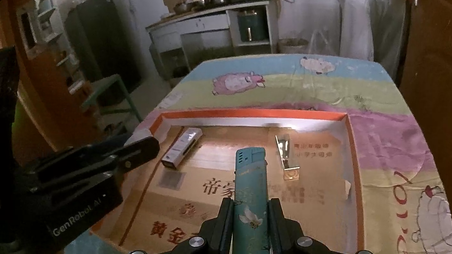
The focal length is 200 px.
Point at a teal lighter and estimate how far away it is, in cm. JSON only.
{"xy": [251, 246], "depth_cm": 10.3}
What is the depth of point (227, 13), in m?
1.28
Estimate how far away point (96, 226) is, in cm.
18.3
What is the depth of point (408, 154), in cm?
22.0
